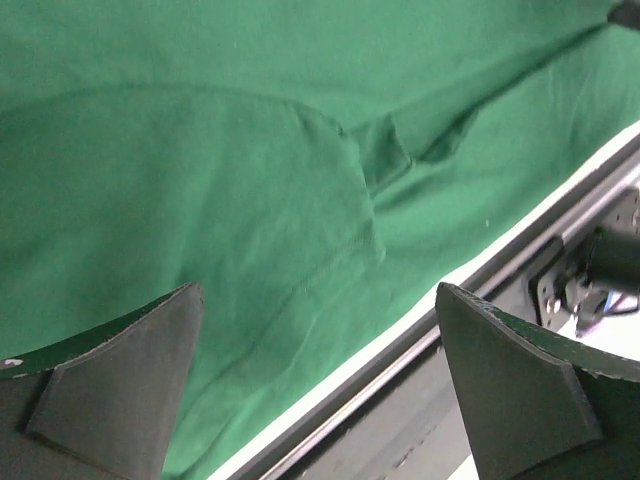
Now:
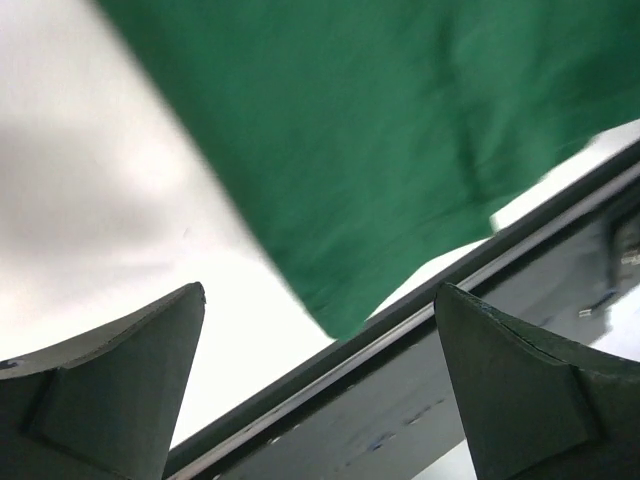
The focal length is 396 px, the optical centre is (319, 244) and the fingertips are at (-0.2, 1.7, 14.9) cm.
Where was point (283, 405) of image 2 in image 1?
[292, 454]
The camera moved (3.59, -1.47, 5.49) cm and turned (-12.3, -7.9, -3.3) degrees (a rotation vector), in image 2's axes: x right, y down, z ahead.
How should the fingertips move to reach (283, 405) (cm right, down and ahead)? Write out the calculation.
In image 1: (292, 454)
Lens distortion: small
Without the rotation = (292, 454) rotated by (12.3, 7.9, 3.3) degrees = (338, 354)
Parallax in x = 338 − 283 = 55 px
Pixels from centre = 338 − 319 = 19 px
Depth = (focal length × move right − pixels from centre × move ahead) ÷ parallax = (396 × 3.59 − 19 × 5.49) ÷ 55 = (1421.64 − 104.31) ÷ 55 = 1317.33 ÷ 55 = 24.0 cm
Right of the camera = (x − centre x) × depth ÷ focal length = (283 − 319) × 24.0 ÷ 396 = -2.2 cm
Down from the camera = (y − centre y) × depth ÷ focal length = (405 − 244) × 24.0 ÷ 396 = 9.8 cm
Offset = (right, down, depth) − fingertips = (-2.2, 9.8, 24.0) − (-0.2, 1.7, 14.9) = (-2.0, 8.1, 9.1) cm
Between the fingers? no
